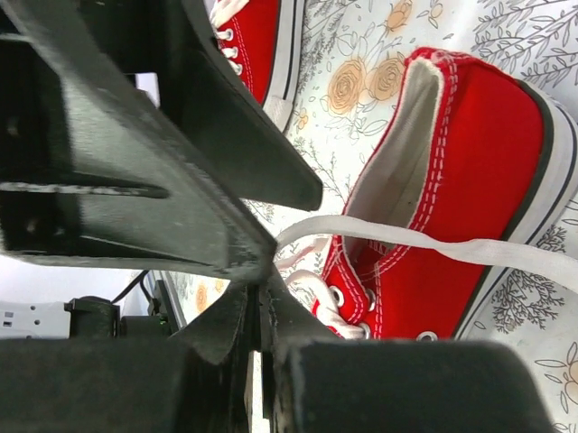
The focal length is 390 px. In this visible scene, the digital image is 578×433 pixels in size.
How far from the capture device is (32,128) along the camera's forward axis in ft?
0.356

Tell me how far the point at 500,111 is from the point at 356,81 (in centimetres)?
15.1

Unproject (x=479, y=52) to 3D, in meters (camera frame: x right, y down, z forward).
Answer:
(0.093, -0.081, 0.200)

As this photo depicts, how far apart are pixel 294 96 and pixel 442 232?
230 millimetres

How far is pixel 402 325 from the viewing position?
159 millimetres

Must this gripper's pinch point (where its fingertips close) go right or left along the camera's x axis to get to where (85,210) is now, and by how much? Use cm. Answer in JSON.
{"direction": "left", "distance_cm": 5.1}

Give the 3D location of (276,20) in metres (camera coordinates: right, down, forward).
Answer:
(-0.011, -0.164, 0.327)

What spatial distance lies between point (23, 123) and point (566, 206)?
0.193 m

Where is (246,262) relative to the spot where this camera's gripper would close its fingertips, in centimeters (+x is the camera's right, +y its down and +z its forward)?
(0.0, -0.7, -4.0)

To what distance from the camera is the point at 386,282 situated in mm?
161

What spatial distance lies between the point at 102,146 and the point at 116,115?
1.3 centimetres

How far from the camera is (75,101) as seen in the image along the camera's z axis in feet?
0.337

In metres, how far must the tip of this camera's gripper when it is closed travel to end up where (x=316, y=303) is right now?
0.051

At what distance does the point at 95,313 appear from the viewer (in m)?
0.470

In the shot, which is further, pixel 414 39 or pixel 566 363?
pixel 414 39

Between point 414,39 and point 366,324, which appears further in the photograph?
point 414,39

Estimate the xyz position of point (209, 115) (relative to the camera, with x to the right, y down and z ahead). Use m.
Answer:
(-0.033, -0.042, 0.160)

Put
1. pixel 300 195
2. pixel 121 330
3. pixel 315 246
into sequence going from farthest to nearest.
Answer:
pixel 121 330 > pixel 315 246 > pixel 300 195

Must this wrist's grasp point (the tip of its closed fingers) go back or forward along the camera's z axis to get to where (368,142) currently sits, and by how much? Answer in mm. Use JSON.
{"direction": "forward", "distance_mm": 109}

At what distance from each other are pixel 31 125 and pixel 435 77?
0.415ft

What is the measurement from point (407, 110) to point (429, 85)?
1.2 cm

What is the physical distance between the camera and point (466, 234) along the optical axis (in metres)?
0.145

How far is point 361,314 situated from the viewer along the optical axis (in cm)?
17.1

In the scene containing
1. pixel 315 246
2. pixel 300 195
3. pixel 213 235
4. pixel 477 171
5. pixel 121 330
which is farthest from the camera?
pixel 121 330

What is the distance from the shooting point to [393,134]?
0.153 metres

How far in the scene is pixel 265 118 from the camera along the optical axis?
0.159 metres

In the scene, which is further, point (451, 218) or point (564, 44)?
point (564, 44)
